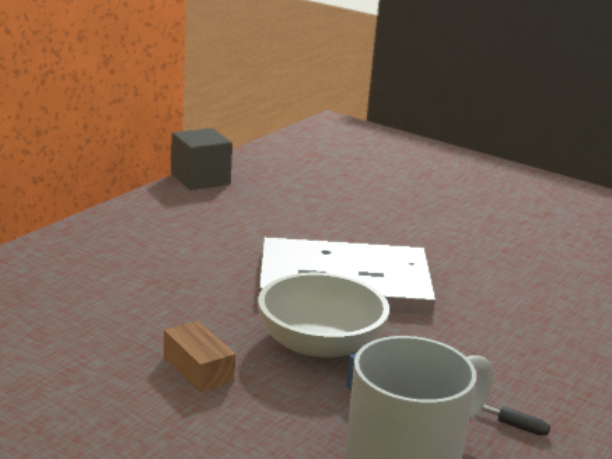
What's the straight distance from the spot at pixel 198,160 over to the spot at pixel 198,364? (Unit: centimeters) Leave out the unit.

36.0

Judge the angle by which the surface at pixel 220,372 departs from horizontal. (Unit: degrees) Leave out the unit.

90

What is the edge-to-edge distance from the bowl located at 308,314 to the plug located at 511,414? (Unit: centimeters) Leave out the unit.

8.7

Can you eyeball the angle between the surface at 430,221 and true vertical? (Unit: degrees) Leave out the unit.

90

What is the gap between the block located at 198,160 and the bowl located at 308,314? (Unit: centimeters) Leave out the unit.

25.8

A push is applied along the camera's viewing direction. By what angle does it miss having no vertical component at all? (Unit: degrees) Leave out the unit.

25

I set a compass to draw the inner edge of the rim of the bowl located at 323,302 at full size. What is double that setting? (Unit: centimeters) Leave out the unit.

9.0

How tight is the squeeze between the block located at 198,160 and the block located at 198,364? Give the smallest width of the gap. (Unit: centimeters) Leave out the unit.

30.0

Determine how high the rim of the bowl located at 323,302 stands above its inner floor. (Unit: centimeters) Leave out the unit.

2.6

